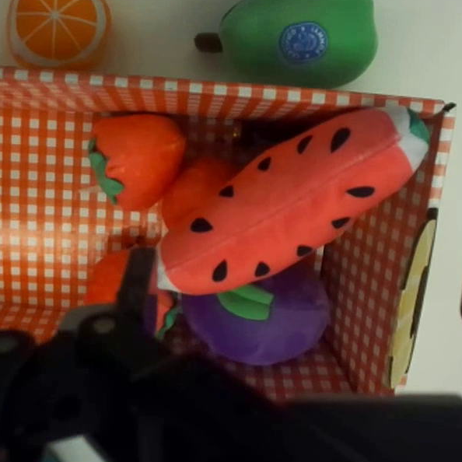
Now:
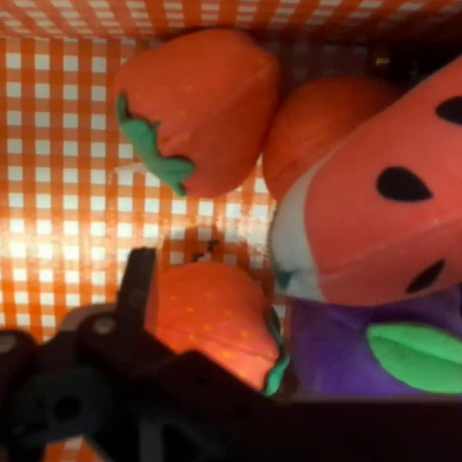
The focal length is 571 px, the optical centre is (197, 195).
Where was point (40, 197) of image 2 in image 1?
[30, 206]
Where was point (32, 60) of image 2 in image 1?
[28, 122]
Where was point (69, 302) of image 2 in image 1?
[46, 275]
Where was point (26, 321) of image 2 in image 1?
[17, 286]
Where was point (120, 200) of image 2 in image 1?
[81, 209]
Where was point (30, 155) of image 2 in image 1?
[25, 180]
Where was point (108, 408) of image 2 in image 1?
on the gripper
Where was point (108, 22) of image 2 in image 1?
[75, 106]
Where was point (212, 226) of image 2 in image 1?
[139, 227]
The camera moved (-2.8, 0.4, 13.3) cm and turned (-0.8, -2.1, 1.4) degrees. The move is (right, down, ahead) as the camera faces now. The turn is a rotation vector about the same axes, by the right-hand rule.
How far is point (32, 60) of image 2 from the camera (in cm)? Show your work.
Match in image 1: (28, 122)
Lens distortion: small
With the camera's turn undone = (28, 122) rotated by (0.8, 2.1, -1.4) degrees = (48, 119)
Parallax in y = 119 - 60 = 59 px
Pixels from centre = 119 - 195 = -76 px
Depth = (focal length * move down - pixels from centre * move ahead) / parallax = (571 * 0.4 - (-76) * 13.3) / 59 = (228.4 - (-1010.8)) / 59 = 1239.2 / 59 = 21.0 cm
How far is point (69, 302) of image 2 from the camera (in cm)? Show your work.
Match in image 1: (46, 275)
Lens distortion: small
With the camera's turn undone = (46, 275) rotated by (0.8, 2.1, -1.4) degrees = (70, 270)
Parallax in y = 270 - 302 = -32 px
Pixels from centre = 270 - 195 = 75 px
Depth = (focal length * move down - pixels from centre * move ahead) / parallax = (571 * 0.4 - 75 * 13.3) / (-32) = (228.4 - 997.5) / (-32) = -769.1 / (-32) = 24.0 cm
